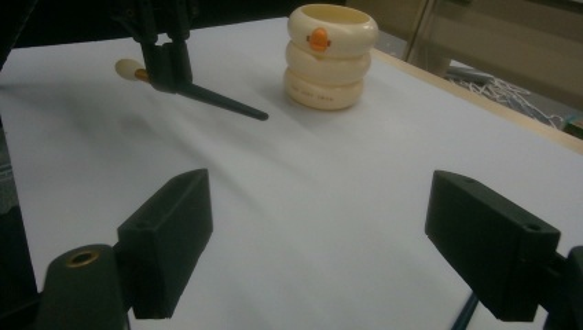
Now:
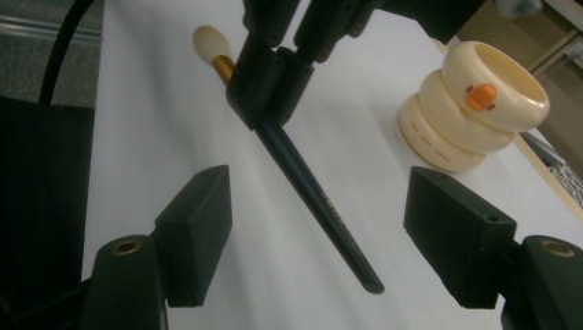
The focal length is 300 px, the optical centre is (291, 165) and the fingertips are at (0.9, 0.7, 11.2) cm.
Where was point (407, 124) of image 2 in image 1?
[290, 89]
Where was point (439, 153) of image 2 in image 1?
[321, 97]
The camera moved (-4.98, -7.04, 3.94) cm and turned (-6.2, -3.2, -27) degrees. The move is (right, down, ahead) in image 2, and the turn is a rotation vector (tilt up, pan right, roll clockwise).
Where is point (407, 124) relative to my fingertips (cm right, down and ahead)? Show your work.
In image 1: (290, 89)
Lens distortion: small
With the camera's turn undone = (290, 89) rotated by (6.2, 3.2, 27) degrees = (350, 66)
Parallax in y = 66 - 124 = -58 px
Pixels from centre = 66 - 165 = -99 px
Depth = (focal length × move down - pixels from centre × move ahead) / parallax = (300 × (-7.04) - (-99) × 3.94) / (-58) = (-2112 - (-390.06)) / (-58) = -1721.94 / (-58) = 29.7 cm
Right of the camera = (x - centre x) × depth / focal length = (407 - 291) × 29.7 / 300 = 11.5 cm
Down from the camera = (y - centre y) × depth / focal length = (124 - 165) × 29.7 / 300 = -4.1 cm
From the fingertips = (right, down, depth) - fingertips = (11.5, -4.1, 29.7) - (0.9, 0.7, 11.2) = (10.6, -4.8, 18.5) cm
Between the fingers? no
